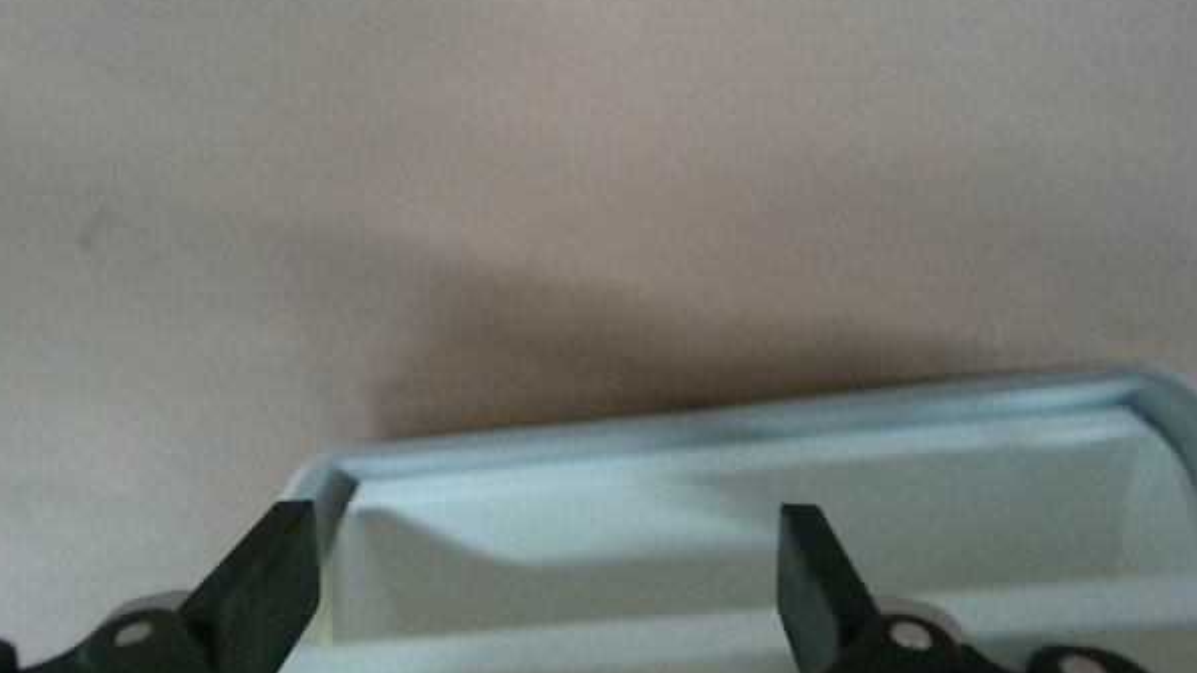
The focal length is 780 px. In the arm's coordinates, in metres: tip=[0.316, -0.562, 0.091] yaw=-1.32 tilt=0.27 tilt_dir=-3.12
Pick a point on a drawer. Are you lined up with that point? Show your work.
Drawer: at (752, 504)
Spot straight below the gripper: (583, 337)
Error right in the image ≈ 0.055 m
Error up in the image ≈ -0.047 m
Image right, in the arm's axes = (cos(yaw), sin(yaw)) = (cos(-1.32), sin(-1.32)) = (0.248, -0.969)
Image up, in the arm's axes = (-sin(yaw), cos(yaw)) = (0.969, 0.248)
Move = error right · image right + error up · image up = 0.055 · (0.248, -0.969) + (-0.047) · (0.969, 0.248) = (-0.032, -0.065) m
Target = tip + move = (0.316, -0.562) + (-0.032, -0.065) = (0.284, -0.627) m
Length of the move = √((-0.032)² + (-0.065)²) = 0.072 m
Lined up (within 0.02 m)? 0.072 ≥ 0.02, so no
